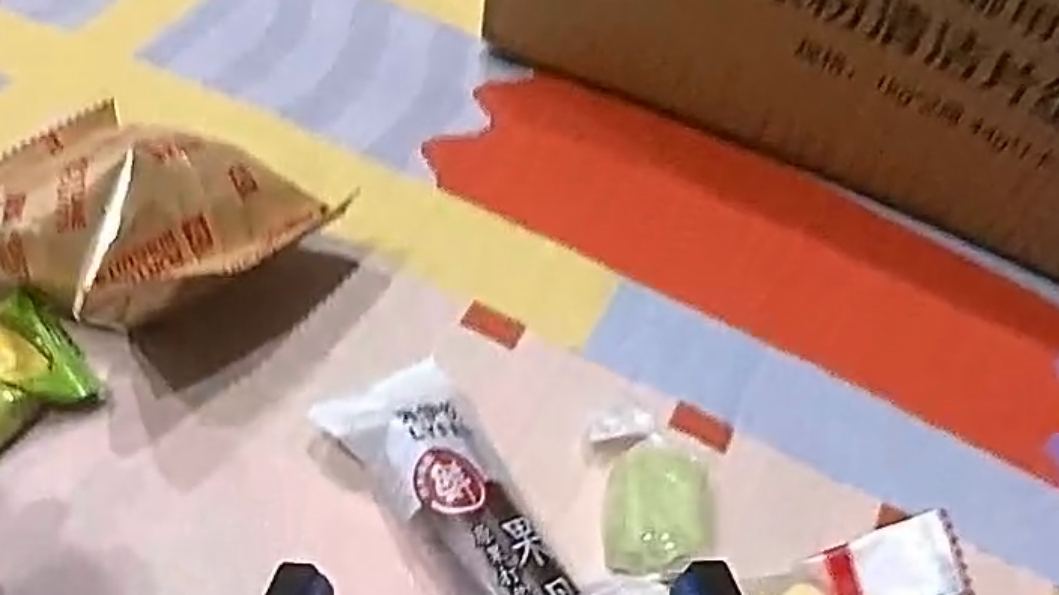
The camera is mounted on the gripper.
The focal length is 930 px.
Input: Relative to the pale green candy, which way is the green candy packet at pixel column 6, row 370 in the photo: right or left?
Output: left
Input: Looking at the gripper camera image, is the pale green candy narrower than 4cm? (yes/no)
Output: yes
